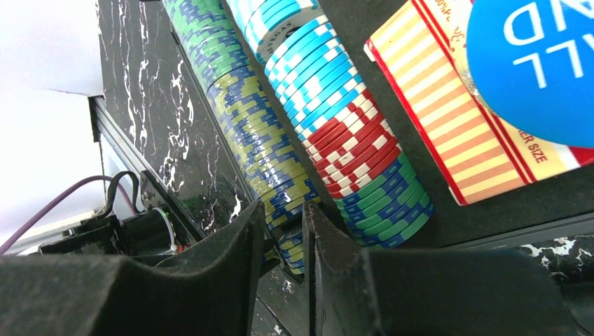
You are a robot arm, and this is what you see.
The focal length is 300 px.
> Okay, how far behind the spot at (x=424, y=215) does the spot at (x=206, y=29) sit?
(A) 52 mm
(B) 27 mm
(A) 52 mm
> Now find how far the spot at (x=374, y=218) is from the spot at (x=373, y=18).
(A) 11 mm
(B) 73 mm
(C) 39 mm
(D) 21 mm
(B) 73 mm
> Depth to the spot at (x=20, y=225), please.
(A) 1216 mm
(B) 591 mm
(B) 591 mm
> For the spot at (x=298, y=174) and the spot at (x=373, y=18), how much farther from the camera is the first?
(A) 44 mm
(B) 74 mm
(C) 26 mm
(D) 124 mm
(A) 44 mm
